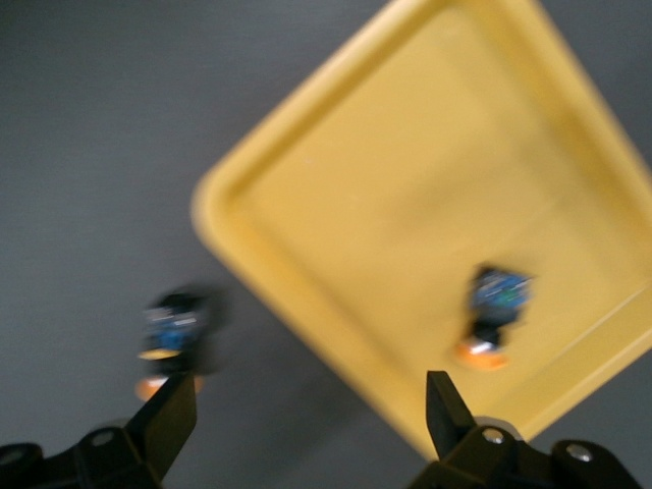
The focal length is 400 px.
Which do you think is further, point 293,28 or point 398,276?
point 398,276

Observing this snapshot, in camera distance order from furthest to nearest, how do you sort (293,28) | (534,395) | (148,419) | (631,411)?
(631,411) → (534,395) → (293,28) → (148,419)

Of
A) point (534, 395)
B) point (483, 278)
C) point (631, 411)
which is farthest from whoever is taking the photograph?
point (631, 411)

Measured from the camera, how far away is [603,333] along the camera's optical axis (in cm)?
33.4

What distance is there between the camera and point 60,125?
0.278 meters

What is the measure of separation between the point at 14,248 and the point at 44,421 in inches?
6.00

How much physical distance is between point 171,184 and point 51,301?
13.6 centimetres

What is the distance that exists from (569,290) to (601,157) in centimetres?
11.3

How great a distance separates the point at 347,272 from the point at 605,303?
0.741 ft

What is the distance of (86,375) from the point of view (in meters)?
0.325

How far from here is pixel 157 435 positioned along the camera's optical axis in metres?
0.119

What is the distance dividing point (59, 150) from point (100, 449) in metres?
0.258

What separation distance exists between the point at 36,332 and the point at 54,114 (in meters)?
0.172

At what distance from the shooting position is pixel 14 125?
0.276m

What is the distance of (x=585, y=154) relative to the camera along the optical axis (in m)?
0.295

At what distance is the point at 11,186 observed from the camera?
0.286 m

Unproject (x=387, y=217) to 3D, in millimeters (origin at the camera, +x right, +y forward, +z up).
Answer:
(46, 307, 22)

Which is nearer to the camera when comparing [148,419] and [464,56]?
[148,419]

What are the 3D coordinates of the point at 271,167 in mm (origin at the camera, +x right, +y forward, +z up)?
(-42, 292, 58)

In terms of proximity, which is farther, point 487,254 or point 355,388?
point 355,388

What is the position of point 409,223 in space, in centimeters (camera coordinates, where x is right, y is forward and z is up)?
(6.3, 30.9, 1.8)

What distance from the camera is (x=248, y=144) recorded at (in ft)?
0.864

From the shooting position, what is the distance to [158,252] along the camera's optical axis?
0.998ft
